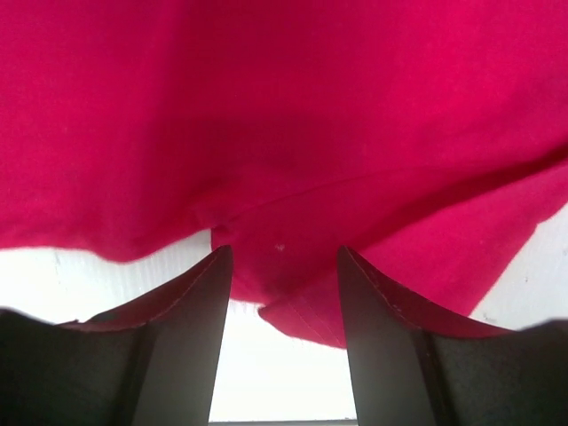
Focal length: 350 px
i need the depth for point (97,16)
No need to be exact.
13 centimeters
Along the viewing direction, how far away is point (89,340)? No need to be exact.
4 centimeters
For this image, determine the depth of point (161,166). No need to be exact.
15 centimeters
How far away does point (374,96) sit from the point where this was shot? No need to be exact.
15 centimeters
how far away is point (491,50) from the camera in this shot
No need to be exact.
14 centimeters
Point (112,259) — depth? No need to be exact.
15 centimeters
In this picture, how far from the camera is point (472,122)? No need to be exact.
15 centimeters
